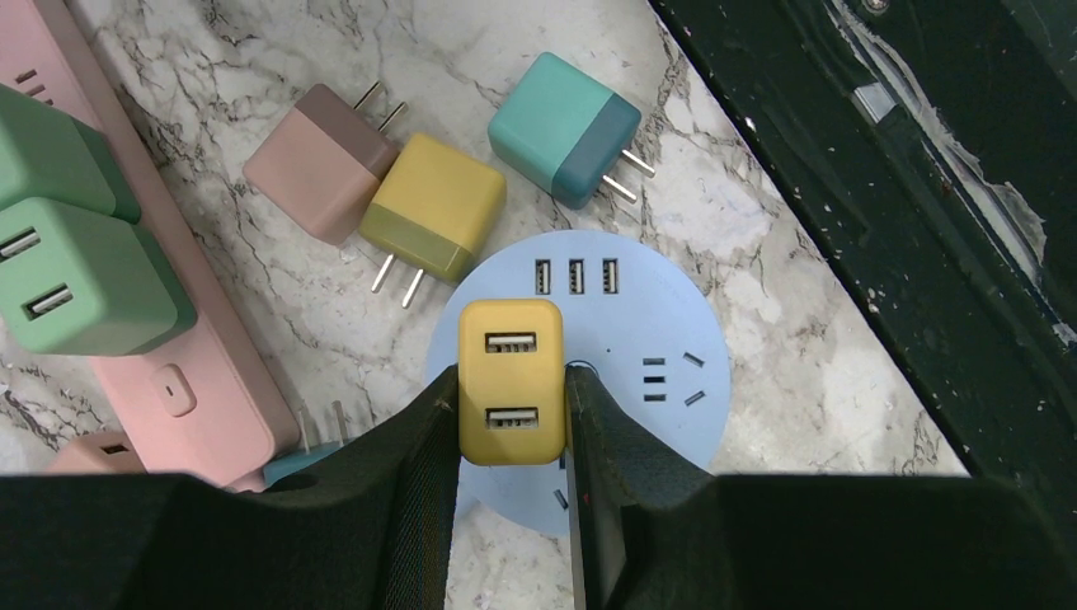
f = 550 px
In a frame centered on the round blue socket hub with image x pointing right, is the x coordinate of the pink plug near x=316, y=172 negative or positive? negative
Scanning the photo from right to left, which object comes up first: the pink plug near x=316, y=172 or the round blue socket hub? the round blue socket hub
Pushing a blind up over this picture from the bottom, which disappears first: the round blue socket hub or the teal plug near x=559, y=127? the round blue socket hub
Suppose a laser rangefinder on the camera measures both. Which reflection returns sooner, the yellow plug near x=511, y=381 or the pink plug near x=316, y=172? the yellow plug
